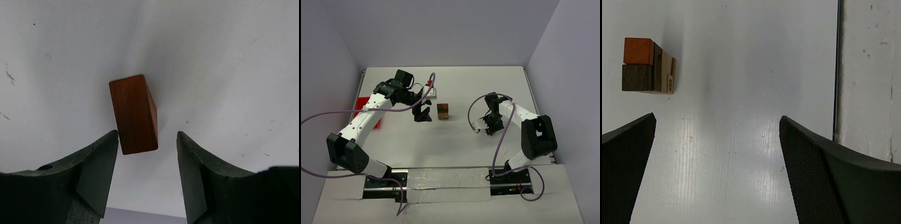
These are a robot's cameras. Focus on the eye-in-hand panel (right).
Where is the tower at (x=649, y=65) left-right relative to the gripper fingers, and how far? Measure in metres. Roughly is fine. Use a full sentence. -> Relative to the jaws, the side-to-side position of the tower at (x=649, y=65) is 0.08 metres left.
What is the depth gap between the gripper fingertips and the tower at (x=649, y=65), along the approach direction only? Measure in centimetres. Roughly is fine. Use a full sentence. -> The fingertips would come level with the tower at (x=649, y=65) after a forward move of 10 centimetres.
